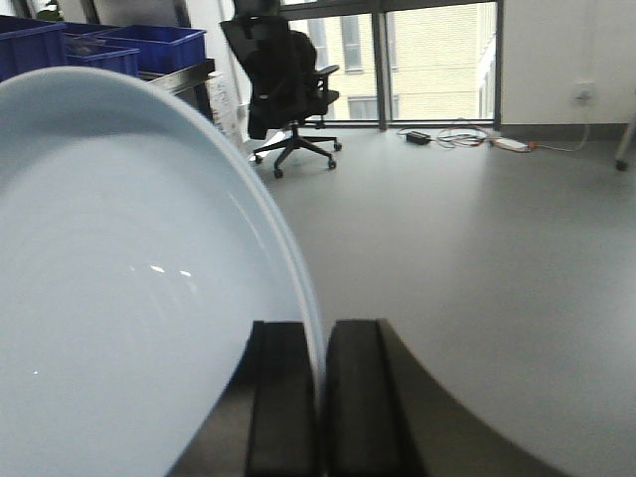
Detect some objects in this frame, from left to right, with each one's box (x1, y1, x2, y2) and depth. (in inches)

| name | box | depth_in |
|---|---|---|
| blue plastic crate | [0, 16, 67, 80] | 65.9 |
| blue plastic crate | [67, 42, 139, 77] | 82.2 |
| blue plastic crate | [97, 25, 206, 74] | 98.6 |
| black office chair | [221, 10, 342, 178] | 117.2 |
| black power adapter | [405, 131, 431, 145] | 136.6 |
| white power strip | [489, 137, 535, 152] | 123.9 |

